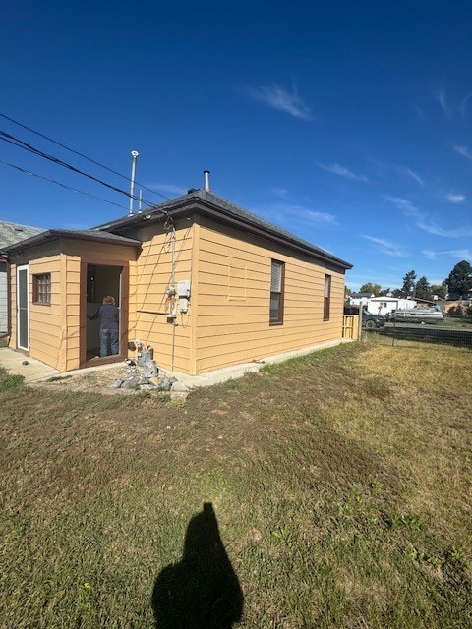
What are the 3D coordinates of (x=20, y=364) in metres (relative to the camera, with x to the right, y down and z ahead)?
(-4.94, 1.14, 6.78)

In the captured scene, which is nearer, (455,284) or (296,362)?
(296,362)

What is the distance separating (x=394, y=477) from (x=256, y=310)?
5285 millimetres

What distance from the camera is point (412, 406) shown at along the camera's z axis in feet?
17.1

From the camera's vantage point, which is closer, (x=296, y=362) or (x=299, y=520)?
(x=299, y=520)

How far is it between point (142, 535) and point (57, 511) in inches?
29.9

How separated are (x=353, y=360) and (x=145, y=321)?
6308mm

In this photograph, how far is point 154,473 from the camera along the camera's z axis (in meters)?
2.92

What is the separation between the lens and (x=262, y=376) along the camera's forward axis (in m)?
6.54

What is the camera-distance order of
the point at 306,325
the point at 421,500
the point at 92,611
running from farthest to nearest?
the point at 306,325 > the point at 421,500 > the point at 92,611

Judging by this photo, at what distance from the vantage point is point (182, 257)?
20.2 ft

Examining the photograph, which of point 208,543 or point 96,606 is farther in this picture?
point 208,543

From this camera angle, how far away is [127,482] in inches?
108

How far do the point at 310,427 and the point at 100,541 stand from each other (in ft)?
9.36

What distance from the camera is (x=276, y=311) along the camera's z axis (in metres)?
8.95

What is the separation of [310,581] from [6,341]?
11240 mm

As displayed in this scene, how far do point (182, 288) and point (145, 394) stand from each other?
7.24ft

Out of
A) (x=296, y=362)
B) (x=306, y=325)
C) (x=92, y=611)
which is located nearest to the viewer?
(x=92, y=611)

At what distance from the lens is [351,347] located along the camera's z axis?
11734 mm

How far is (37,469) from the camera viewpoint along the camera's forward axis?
2.89m

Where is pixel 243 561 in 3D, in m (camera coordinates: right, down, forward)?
(0.05, 1.67, 2.00)

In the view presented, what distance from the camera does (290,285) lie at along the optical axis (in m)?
9.44

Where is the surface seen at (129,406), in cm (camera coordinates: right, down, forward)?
(-162, 140, 451)
